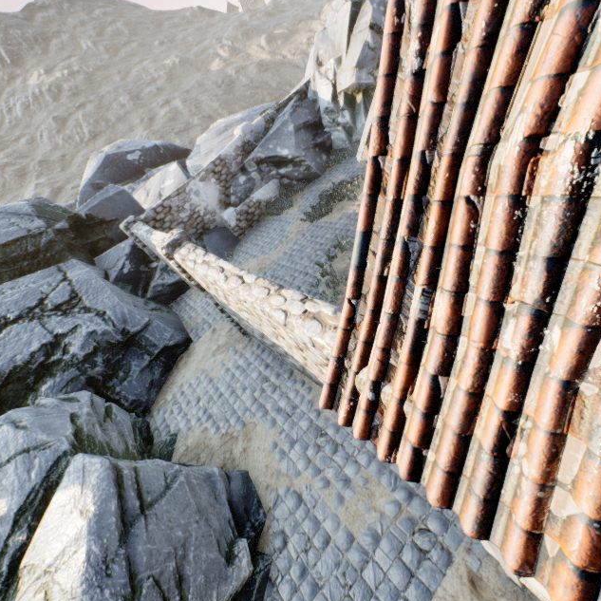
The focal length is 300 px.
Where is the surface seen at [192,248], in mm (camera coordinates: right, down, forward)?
(-2212, -1068, 6214)

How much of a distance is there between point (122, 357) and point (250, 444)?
4.86m

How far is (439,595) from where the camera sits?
3444 millimetres

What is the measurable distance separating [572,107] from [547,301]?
735 mm

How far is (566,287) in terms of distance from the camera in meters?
1.18

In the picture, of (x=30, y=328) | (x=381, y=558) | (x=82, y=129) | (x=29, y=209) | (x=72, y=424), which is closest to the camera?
(x=381, y=558)

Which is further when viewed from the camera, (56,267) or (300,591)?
(56,267)

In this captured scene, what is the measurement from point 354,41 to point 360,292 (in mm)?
14877

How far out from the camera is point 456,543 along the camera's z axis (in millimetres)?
3660

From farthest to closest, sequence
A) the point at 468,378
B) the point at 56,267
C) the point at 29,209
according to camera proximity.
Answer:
the point at 29,209, the point at 56,267, the point at 468,378

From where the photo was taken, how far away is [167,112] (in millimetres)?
45457

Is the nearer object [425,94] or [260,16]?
[425,94]

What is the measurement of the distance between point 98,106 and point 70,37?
42202 millimetres

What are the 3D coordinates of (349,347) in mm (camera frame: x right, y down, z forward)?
(347, 326, 2131)

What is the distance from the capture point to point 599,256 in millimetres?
1066

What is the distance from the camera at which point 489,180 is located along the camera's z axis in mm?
1383

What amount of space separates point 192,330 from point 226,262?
5804 mm

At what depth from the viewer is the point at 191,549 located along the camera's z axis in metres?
3.97

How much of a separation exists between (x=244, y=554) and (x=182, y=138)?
44.3 m

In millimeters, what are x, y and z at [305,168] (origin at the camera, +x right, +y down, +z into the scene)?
(214, -5843, 13463)

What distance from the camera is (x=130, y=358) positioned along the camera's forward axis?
8569 millimetres

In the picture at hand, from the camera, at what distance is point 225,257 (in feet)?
40.9

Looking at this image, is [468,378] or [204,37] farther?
[204,37]
